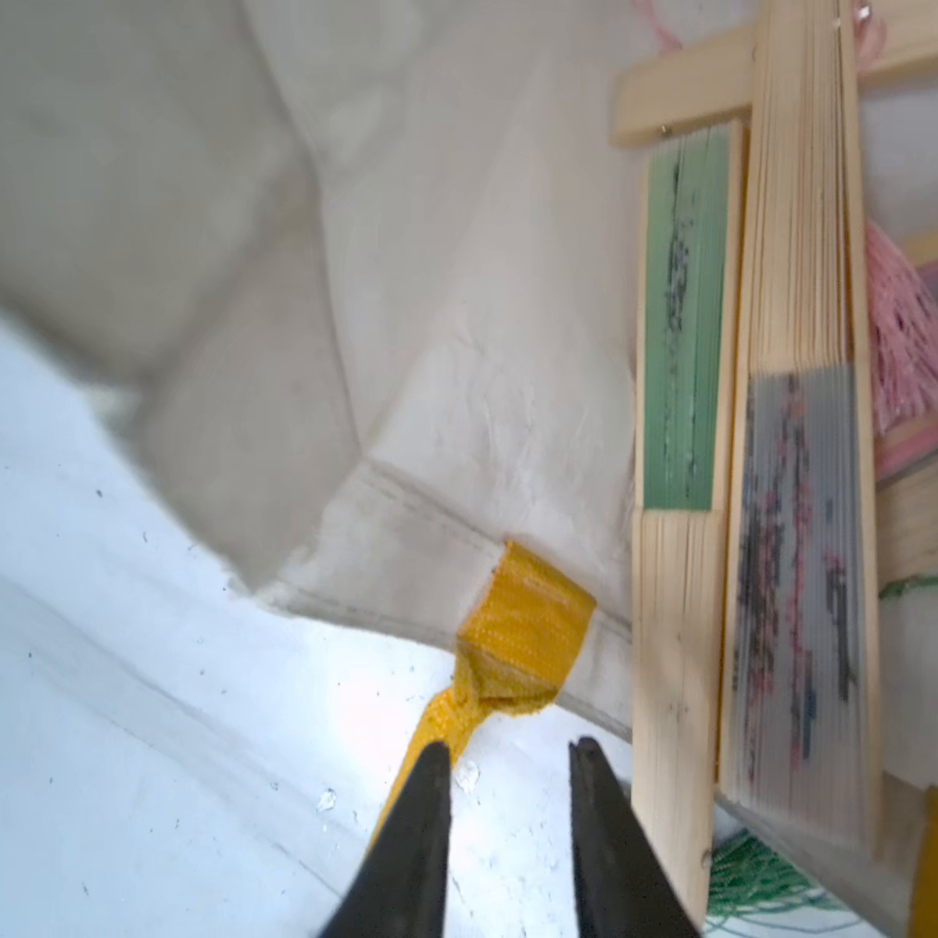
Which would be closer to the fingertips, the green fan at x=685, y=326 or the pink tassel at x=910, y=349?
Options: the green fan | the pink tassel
the green fan

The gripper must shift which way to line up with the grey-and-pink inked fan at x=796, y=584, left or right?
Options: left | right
right

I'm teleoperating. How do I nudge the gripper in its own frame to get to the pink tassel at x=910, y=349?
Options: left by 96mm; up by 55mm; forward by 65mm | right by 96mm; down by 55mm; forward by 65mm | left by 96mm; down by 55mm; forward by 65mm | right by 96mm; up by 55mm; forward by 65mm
right by 96mm; up by 55mm; forward by 65mm

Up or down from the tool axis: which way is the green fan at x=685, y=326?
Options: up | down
up

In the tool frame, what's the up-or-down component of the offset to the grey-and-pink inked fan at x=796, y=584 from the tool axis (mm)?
up by 15mm

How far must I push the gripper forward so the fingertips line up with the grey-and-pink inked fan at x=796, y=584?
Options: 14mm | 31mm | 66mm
31mm

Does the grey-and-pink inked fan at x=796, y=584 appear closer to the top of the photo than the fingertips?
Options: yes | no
yes

